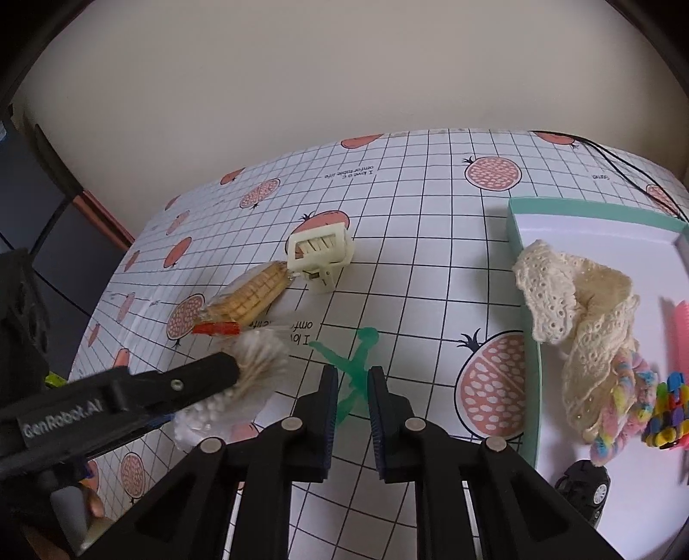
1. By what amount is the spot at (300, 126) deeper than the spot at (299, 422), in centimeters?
About 30.9 cm.
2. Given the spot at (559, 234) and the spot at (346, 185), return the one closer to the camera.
The spot at (559, 234).
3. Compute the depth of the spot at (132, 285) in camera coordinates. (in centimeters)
About 41.4 cm.
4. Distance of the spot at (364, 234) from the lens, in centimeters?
About 23.4 cm.
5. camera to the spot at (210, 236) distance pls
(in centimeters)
About 35.6 cm.
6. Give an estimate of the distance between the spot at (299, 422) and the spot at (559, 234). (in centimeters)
About 22.3 cm.
